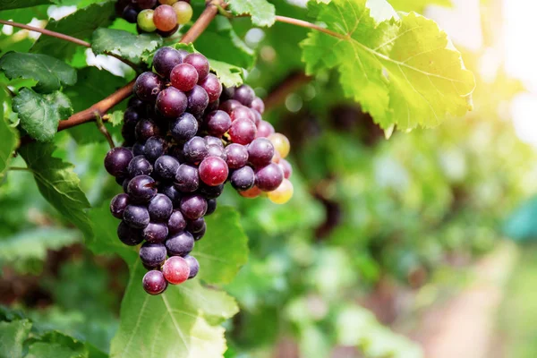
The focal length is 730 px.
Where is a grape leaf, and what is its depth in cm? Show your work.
Location: (57, 183)
Edges: (29, 143), (91, 234)
Size in the image = sqrt((91 - 29)**2 + (234 - 143)**2) = 110 px
True size ~ 7.7 cm
Distance = focal length * true size / size in the image = 730 * 7.7 / 110 = 51.1 cm
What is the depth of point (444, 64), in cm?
50.9
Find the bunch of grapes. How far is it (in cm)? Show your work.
Location: (189, 160)
Edges: (146, 291), (216, 76)
Size in the image = sqrt((216 - 146)**2 + (291 - 76)**2) = 226 px
True size ~ 15.3 cm
Distance = focal length * true size / size in the image = 730 * 15.3 / 226 = 49.4 cm
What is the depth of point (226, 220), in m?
0.595
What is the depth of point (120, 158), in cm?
50.1
